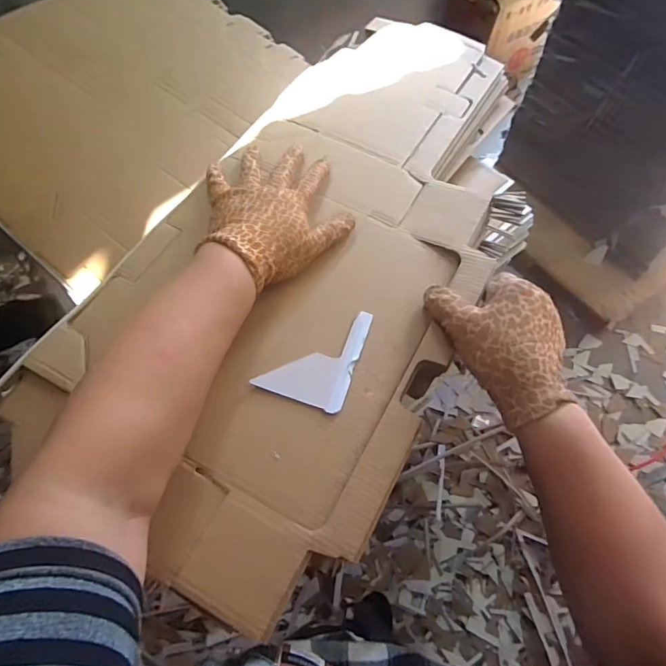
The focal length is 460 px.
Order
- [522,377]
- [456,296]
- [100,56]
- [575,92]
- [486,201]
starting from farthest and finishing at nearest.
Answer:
[575,92], [100,56], [486,201], [456,296], [522,377]

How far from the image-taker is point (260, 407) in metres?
0.350

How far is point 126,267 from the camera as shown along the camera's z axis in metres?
0.412

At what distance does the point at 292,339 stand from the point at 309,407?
0.060 m

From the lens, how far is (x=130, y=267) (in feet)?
1.353

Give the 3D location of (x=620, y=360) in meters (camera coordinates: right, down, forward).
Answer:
(1.082, 0.105, 1.709)

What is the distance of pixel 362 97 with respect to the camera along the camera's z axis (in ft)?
1.797

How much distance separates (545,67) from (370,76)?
140.4 centimetres

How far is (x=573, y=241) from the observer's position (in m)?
1.810

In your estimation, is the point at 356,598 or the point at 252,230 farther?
the point at 356,598

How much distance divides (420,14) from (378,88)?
2.366m

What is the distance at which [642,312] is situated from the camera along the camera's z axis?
180.5 centimetres

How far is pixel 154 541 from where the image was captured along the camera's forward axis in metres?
0.297

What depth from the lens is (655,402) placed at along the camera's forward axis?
5.205 feet

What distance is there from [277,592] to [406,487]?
116.2 centimetres

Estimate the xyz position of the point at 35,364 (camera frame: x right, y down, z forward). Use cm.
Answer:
(-22.8, 2.5, 35.5)

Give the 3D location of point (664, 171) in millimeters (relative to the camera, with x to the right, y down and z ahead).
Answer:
(1070, -517, 1490)

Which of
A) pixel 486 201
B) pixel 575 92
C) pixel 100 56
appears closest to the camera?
pixel 486 201

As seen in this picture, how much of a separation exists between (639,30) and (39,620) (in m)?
1.826

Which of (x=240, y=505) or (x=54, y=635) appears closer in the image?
(x=54, y=635)

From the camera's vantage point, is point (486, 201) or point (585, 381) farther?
point (585, 381)

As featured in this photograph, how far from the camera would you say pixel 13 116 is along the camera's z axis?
2.100ft

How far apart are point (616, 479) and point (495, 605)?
3.945 feet
